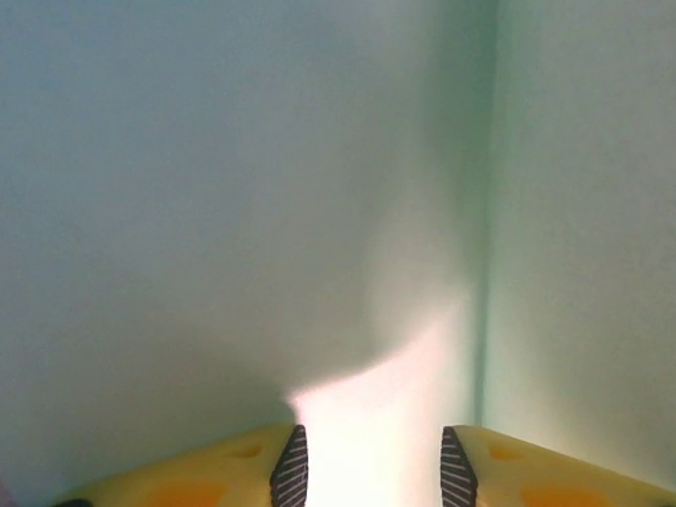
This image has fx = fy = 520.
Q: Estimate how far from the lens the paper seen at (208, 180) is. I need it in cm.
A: The depth is 6.8 centimetres.
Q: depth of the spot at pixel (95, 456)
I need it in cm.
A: 6.8 centimetres, roughly.
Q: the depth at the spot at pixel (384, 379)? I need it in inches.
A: That's 4.0 inches.
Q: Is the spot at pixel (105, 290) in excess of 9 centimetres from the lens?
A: nope
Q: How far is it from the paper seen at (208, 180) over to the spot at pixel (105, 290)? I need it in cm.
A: They're about 1.8 centimetres apart.
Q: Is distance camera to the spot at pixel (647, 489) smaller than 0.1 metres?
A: yep
